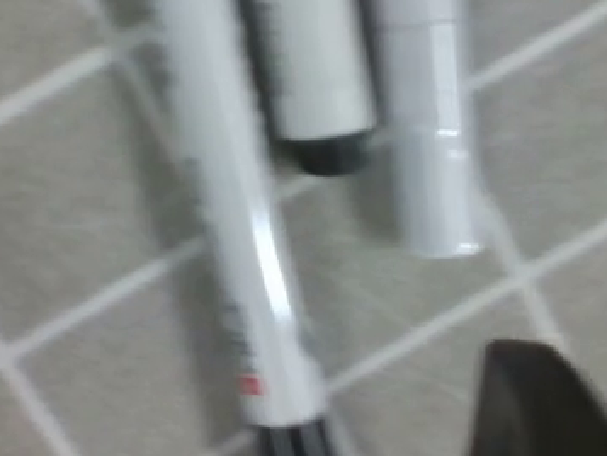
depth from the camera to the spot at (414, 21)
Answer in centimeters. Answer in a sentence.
I'd say 17.8 cm.

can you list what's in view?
three marker-like sticks, a tiled surface, and a dark gripper tip

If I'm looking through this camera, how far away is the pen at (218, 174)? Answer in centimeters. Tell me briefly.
17.6 cm or so.

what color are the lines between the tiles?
white

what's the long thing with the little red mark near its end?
a marker, it looks like

